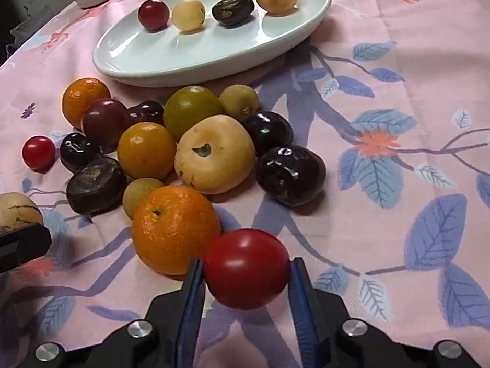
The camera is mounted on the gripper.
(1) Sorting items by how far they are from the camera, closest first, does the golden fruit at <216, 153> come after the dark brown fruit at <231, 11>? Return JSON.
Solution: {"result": "no"}
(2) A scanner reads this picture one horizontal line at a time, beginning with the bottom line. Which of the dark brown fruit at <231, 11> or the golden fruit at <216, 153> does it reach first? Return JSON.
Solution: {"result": "the golden fruit"}
